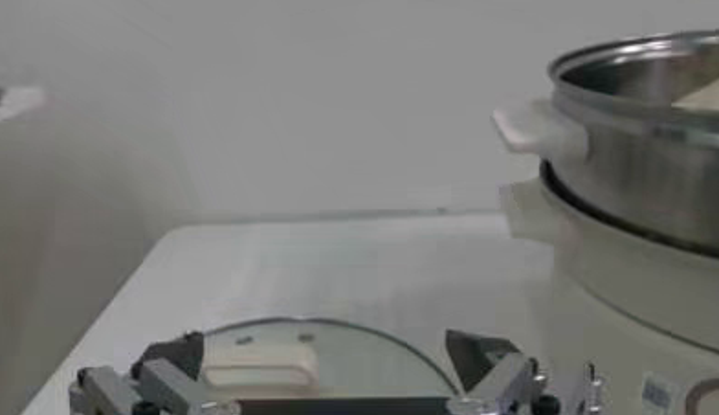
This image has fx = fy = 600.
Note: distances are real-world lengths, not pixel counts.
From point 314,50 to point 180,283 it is 30 cm.
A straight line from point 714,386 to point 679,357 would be 2 cm long.
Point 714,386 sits 34 cm from the camera.
